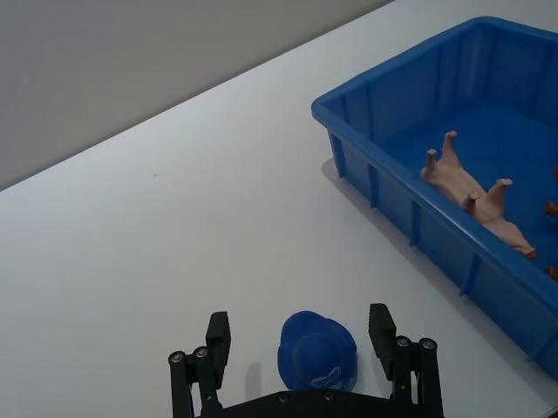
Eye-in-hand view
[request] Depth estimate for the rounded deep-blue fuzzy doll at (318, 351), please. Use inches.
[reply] 6.7 in.
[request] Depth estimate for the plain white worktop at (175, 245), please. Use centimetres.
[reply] 30.8 cm.
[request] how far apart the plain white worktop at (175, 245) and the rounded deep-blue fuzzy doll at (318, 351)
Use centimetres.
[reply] 18.2 cm.
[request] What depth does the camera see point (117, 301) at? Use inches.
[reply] 11.1 in.
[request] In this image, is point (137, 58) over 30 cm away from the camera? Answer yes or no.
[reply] Yes.
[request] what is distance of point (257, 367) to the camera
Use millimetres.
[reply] 219 mm.
